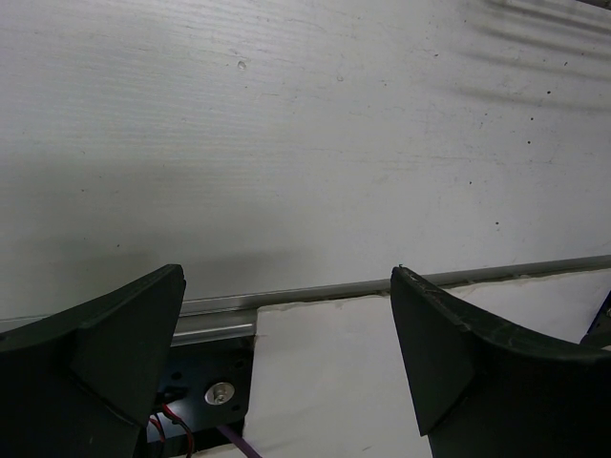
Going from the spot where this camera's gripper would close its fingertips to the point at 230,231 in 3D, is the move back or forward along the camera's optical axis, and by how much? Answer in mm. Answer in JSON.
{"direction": "forward", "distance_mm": 65}

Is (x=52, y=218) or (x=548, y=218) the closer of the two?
(x=52, y=218)

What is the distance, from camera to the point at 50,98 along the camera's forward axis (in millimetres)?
156

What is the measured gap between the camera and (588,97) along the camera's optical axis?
0.916 ft

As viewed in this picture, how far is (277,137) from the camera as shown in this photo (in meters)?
0.201

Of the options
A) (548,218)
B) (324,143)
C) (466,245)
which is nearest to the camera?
(324,143)

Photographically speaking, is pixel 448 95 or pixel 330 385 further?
pixel 330 385

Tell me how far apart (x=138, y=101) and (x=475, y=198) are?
0.771 ft

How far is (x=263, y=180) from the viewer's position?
0.209 m

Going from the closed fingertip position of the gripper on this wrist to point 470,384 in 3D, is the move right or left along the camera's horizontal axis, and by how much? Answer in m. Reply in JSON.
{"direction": "right", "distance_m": 0.042}

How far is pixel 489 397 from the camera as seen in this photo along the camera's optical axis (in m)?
0.071

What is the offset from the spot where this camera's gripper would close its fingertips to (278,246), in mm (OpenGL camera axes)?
(-7, 8, -81)

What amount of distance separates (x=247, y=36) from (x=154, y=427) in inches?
9.58

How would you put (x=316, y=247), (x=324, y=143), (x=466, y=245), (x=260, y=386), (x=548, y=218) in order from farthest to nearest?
(x=548, y=218) > (x=466, y=245) > (x=260, y=386) > (x=316, y=247) > (x=324, y=143)

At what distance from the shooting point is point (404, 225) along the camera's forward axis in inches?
10.32

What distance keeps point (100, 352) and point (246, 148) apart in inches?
5.20

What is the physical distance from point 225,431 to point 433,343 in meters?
0.233

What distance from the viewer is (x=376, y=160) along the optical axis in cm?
23.1

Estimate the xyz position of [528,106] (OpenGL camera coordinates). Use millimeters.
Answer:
(161, 88, -260)

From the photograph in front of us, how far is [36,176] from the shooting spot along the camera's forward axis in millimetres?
167

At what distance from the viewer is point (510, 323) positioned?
0.086 meters

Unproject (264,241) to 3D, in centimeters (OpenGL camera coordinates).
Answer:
(-2.0, -0.6, -22.6)

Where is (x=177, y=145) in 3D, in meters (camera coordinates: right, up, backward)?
(-0.060, 0.043, -0.184)

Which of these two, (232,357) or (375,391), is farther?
(375,391)

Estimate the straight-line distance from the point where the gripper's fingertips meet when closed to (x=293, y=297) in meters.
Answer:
0.108

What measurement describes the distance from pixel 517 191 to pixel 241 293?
0.228 meters
